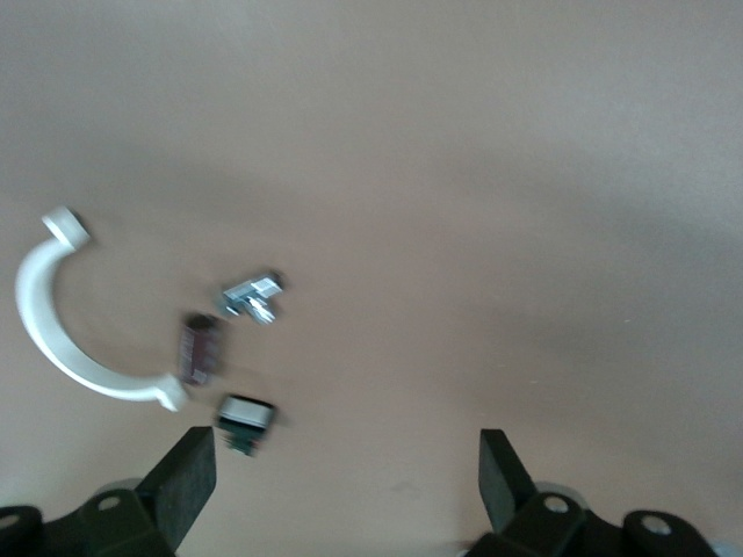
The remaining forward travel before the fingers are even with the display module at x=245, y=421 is 0.250m.
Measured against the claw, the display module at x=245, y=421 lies left.
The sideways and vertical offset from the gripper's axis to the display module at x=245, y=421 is 0.112m left and 0.090m down.
